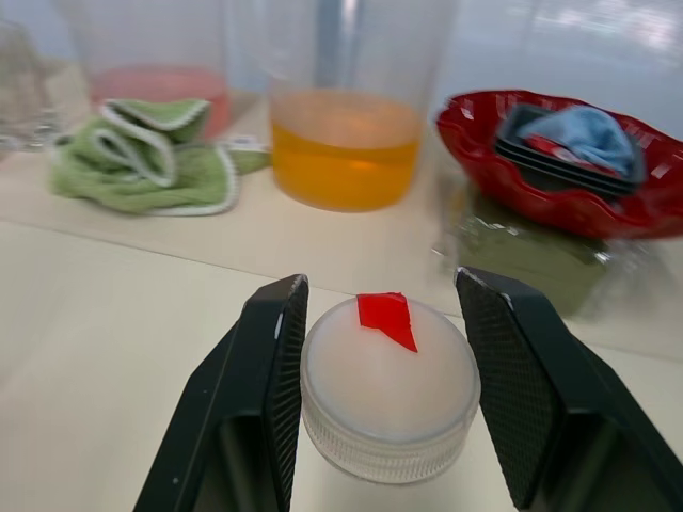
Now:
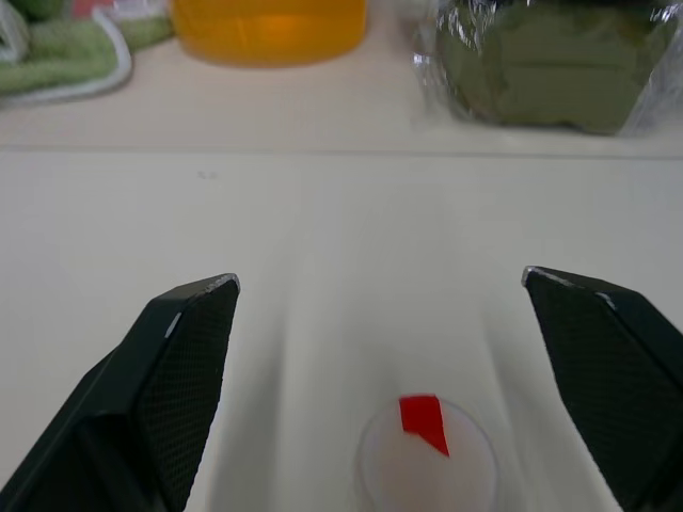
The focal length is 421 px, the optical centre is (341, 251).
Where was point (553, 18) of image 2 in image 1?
[529, 244]
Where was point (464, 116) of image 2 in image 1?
hidden
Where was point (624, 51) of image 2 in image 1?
[576, 272]
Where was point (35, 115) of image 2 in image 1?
[170, 224]
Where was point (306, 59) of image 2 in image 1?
[362, 209]
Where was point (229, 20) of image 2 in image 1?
[314, 182]
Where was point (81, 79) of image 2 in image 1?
[205, 203]
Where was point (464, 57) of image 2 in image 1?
[469, 253]
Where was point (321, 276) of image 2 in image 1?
hidden
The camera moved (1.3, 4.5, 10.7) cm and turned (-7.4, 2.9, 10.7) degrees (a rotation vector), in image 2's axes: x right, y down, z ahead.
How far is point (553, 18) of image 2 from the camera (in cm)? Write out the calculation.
In image 1: (529, 244)
Lens distortion: small
With the camera's turn undone = (529, 244) rotated by (7.4, -2.9, -10.7) degrees = (497, 157)
Disparity in y = 157 - 18 = 139 px
Pixels from centre = 157 - 251 = -94 px
Depth = (focal length · move down - pixels from centre · move ahead) / disparity = (421 · 4.5 - (-94) · 10.7) / 139 = (1894.5 - (-1005.8)) / 139 = 2900.3 / 139 = 20.9 cm
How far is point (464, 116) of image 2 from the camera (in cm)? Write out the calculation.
In image 1: hidden, so can't triangulate
Depth by eye ≈ 26.6 cm
